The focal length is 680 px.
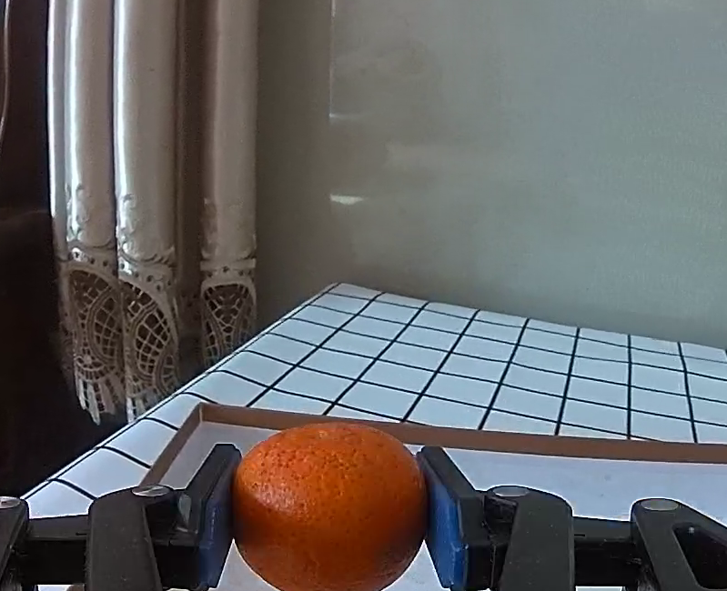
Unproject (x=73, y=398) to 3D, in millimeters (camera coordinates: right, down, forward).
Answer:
(-320, 115, 699)

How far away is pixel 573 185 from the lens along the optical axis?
60.0 centimetres

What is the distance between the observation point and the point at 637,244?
1.936 feet

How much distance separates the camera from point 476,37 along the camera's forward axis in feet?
1.954

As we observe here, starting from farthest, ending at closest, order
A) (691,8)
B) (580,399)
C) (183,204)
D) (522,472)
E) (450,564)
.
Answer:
1. (183,204)
2. (691,8)
3. (580,399)
4. (522,472)
5. (450,564)

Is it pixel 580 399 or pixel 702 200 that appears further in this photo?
pixel 702 200

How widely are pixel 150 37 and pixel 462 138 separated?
30.1 cm

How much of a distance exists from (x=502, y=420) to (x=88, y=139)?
0.437 metres

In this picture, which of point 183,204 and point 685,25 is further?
point 183,204

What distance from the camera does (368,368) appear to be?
49.6 cm

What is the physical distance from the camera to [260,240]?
726mm

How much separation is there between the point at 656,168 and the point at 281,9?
0.400 meters

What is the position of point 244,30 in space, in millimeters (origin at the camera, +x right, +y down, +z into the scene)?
(-109, -248, 596)

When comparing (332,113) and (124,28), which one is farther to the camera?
(332,113)

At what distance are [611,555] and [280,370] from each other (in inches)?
15.76

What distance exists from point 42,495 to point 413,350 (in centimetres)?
30.6

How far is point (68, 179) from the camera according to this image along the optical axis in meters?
0.601

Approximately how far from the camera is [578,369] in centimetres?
50.9

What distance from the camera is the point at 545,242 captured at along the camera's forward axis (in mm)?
621

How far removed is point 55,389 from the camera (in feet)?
2.293

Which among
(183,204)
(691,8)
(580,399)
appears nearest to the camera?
(580,399)

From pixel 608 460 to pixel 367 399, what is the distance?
0.180 m

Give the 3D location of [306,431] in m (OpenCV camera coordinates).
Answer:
(-0.011, 0.027, 0.134)
